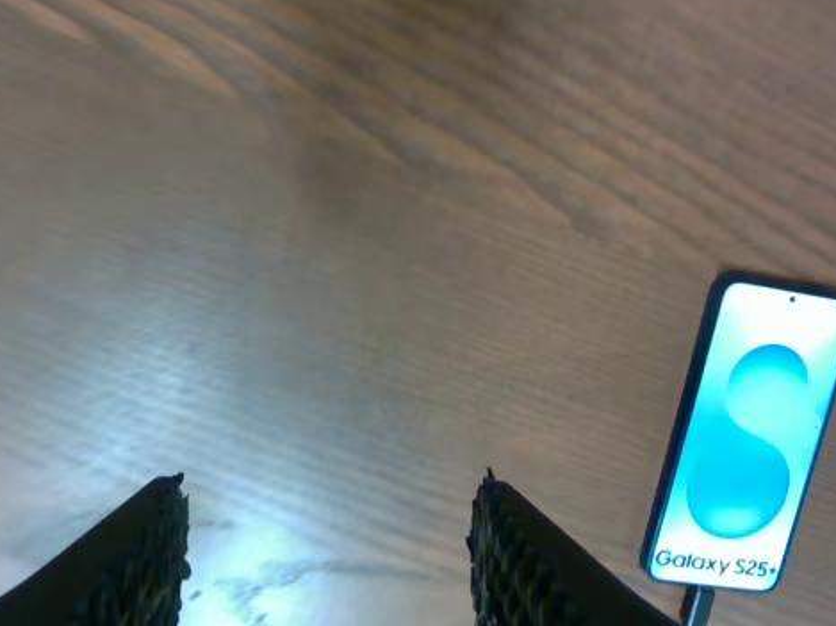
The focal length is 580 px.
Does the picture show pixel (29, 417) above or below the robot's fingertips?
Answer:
above
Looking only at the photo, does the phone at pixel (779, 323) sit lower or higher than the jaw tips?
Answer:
higher
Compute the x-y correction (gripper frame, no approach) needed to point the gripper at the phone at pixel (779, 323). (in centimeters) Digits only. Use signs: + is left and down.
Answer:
(-21.5, 5.8)
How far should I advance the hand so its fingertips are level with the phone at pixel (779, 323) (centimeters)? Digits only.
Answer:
17.5
